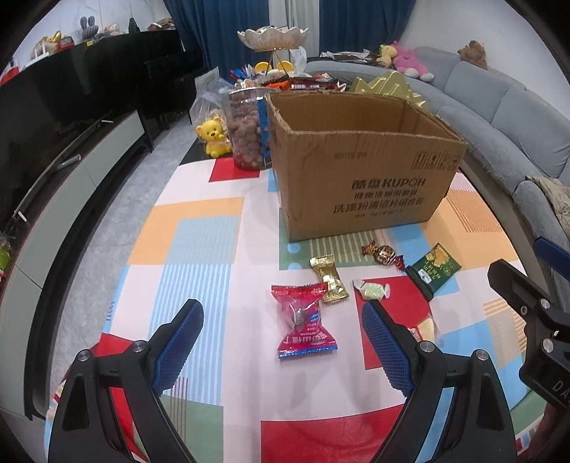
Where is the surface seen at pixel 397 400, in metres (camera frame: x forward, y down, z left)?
(0.156, 0.160, -0.116)

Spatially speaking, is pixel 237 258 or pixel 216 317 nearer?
pixel 216 317

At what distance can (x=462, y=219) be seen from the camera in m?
0.298

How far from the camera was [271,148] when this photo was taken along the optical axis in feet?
0.937

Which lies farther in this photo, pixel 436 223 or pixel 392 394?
pixel 436 223

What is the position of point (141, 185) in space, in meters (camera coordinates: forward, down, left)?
(1.128, -0.355, 0.874)

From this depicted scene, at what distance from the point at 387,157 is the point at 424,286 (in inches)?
6.24

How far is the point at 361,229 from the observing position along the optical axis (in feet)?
0.925

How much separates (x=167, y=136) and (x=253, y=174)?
67.95 inches

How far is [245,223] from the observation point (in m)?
0.309

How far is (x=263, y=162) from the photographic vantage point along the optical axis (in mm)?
381

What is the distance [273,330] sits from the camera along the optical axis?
0.216 m

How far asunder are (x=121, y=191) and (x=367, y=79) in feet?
6.740

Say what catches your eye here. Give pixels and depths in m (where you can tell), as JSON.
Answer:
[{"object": "twisted candy", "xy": [383, 252], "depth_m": 0.247}, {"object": "red snack packet", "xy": [305, 322], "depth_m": 0.190}, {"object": "jar", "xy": [248, 130], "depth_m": 0.326}, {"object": "wrapped bar", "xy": [328, 279]}]

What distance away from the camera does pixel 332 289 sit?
0.234 metres

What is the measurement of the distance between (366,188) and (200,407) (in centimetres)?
29.1

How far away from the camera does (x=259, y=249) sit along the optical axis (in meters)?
0.281

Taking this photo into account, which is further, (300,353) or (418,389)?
(300,353)
